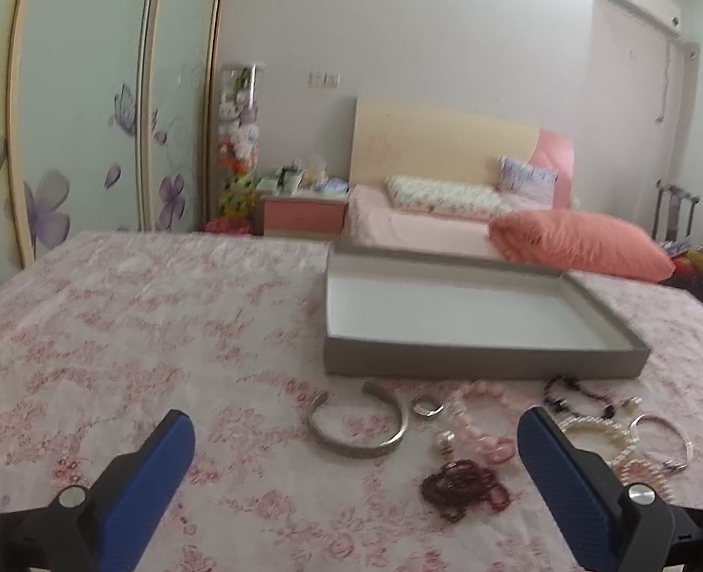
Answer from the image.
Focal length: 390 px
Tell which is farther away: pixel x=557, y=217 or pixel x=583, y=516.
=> pixel x=557, y=217
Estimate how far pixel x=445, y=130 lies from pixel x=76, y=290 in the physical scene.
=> around 2.22 meters
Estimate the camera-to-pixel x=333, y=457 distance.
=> around 0.22 meters
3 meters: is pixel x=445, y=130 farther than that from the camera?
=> nope
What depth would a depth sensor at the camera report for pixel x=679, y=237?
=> around 2.07 meters
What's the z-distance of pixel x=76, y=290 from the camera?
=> around 0.37 meters
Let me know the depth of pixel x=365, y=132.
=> around 2.16 meters
